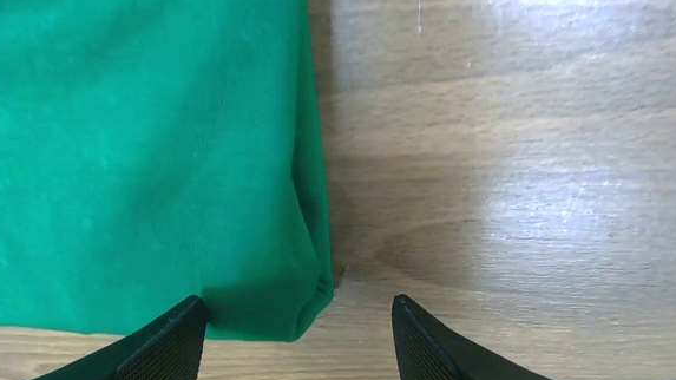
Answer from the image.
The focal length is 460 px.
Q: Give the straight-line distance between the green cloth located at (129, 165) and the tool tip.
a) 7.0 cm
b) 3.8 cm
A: a
